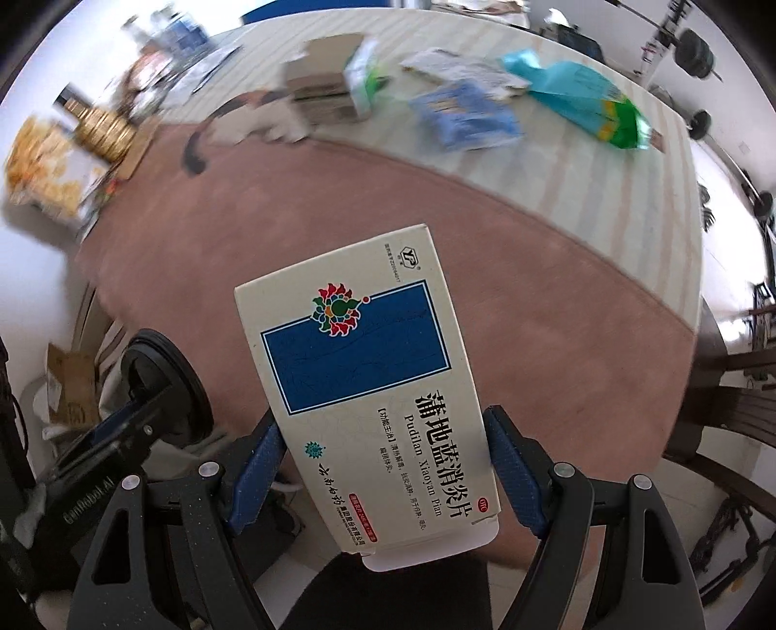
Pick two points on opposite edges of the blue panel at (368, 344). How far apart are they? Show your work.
Real size ≈ 5.6 cm
Edges: (274, 373), (438, 324)
Size in the image = √((438 − 274)² + (373 − 324)²) = 171 px
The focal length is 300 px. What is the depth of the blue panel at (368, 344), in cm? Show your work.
Distance from the camera = focal length × real size ÷ size in the image = 300 × 5.6 ÷ 171 = 9.8 cm
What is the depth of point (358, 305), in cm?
9.4
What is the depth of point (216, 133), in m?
0.293
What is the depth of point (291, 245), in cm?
23.9
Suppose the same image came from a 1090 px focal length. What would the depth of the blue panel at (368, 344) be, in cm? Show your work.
Distance from the camera = focal length × real size ÷ size in the image = 1090 × 5.6 ÷ 171 = 35.7 cm
